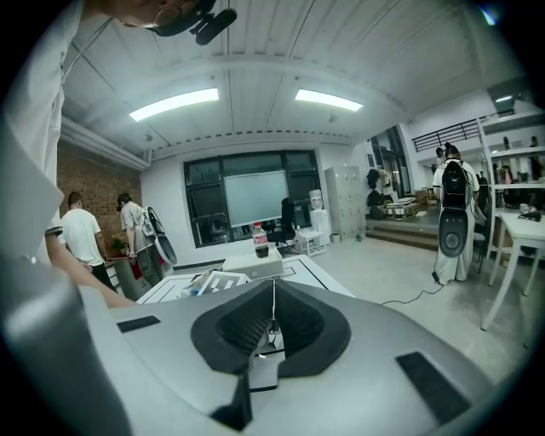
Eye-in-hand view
how far away is the spot at pixel (273, 188) from the camera in this shot
[m]

approx. 3.34 metres

What's the camera's distance to the spot at pixel (355, 129)? [m]

approx. 2.81 metres

From where this photo was taken, how far away is the spot at pixel (331, 246)? [m]

approx. 2.76 metres

Compute the depth of the spot at pixel (219, 111) in camera coordinates. [m]

approx. 1.80 metres

How far is the spot at pixel (249, 103) from where the picture was taken? [m]

approx. 1.76 metres

Distance between the spot at pixel (273, 188) and the spot at pixel (220, 179) please
[m]

approx. 1.38 metres

